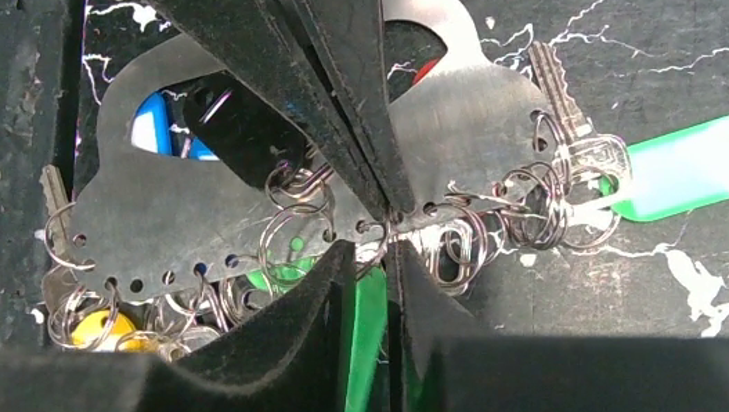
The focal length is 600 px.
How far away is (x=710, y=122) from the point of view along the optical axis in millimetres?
162

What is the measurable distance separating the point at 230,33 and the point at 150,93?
0.09 m

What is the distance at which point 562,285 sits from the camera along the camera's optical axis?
0.17 meters

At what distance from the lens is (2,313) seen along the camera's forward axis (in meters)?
0.21

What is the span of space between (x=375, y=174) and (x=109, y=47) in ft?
0.37

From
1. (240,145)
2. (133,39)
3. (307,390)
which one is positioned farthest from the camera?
(133,39)

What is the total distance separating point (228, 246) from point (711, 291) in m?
0.14

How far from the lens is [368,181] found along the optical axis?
0.15m

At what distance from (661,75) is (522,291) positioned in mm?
74

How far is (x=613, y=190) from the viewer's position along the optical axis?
0.16m

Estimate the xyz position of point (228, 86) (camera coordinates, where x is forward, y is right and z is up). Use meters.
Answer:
(0.187, -0.042, 0.037)

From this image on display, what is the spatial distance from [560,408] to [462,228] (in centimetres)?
14.0

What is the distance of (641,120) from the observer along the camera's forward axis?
166 mm

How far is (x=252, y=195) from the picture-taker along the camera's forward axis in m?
0.18

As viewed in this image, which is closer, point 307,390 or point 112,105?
point 307,390

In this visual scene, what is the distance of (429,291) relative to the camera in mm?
107

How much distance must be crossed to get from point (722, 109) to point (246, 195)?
14.0 cm

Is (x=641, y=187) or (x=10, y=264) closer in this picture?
(x=641, y=187)

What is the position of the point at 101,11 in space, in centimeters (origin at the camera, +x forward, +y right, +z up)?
(20.8, -9.0, 6.7)

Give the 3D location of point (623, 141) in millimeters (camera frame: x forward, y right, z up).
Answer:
(163, 73, 18)

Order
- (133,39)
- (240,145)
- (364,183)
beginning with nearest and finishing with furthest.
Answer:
(364,183), (240,145), (133,39)

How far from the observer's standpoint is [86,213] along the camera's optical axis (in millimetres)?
194

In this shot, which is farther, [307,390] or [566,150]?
[566,150]
